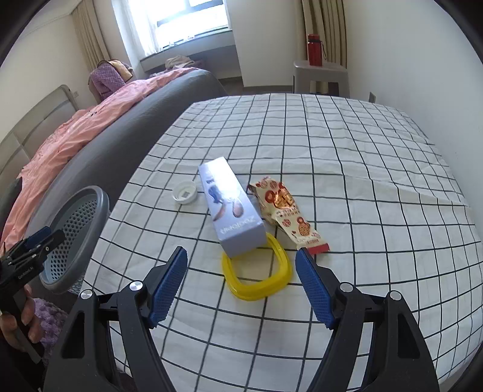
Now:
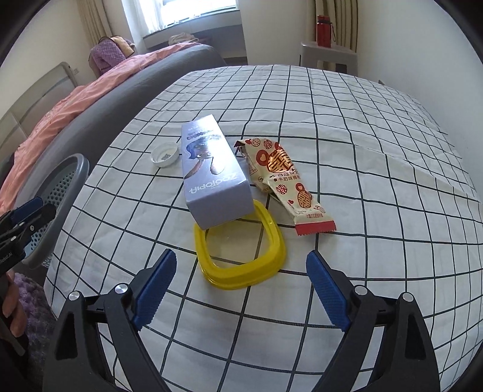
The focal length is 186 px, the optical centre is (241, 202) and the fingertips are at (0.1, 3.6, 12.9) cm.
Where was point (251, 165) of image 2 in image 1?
[261, 203]
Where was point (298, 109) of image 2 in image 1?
[295, 143]
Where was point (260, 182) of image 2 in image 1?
[269, 217]
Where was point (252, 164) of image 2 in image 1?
[262, 203]
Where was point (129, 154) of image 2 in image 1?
[150, 190]
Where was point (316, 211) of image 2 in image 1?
[313, 238]
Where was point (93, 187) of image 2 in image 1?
[119, 221]
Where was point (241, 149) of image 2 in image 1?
[252, 189]
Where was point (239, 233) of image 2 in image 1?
[257, 258]
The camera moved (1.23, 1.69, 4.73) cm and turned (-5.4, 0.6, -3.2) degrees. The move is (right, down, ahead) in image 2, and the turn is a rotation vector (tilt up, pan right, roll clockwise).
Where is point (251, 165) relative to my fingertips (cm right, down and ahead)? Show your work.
Same point in image 1: (261, 203)
Lens distortion: small
Without the rotation = (261, 203) rotated by (5.4, -0.6, 3.2) degrees = (260, 187)
Shift in y = 187 − 165 = 22 px
Pixels from centre = 187 − 202 = -15 px
Depth = (focal length × move down − pixels from centre × move ahead) ÷ shift = (186 × 1.69 − (-15) × 4.73) ÷ 22 = (314.34 − (-70.95)) ÷ 22 = 385.29 ÷ 22 = 17.5 cm
Right of the camera = (x − centre x) × depth ÷ focal length = (251 − 241) × 17.5 ÷ 186 = 0.9 cm
Down from the camera = (y − centre y) × depth ÷ focal length = (165 − 202) × 17.5 ÷ 186 = -3.5 cm
Offset = (right, down, depth) − fingertips = (0.9, -3.5, 17.5) − (0.1, 3.6, 12.9) = (0.8, -7.1, 4.6) cm
Between the fingers? no
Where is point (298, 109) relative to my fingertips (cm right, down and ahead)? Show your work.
Same point in image 1: (295, 143)
Lens distortion: too large to triangulate
Depth ≈ 25.3 cm
Right of the camera ≈ 8.8 cm
Down from the camera ≈ -14.5 cm
Offset = (right, down, depth) − fingertips = (8.8, -14.5, 25.3) − (0.1, 3.6, 12.9) = (8.7, -18.1, 12.4) cm
Between the fingers? no
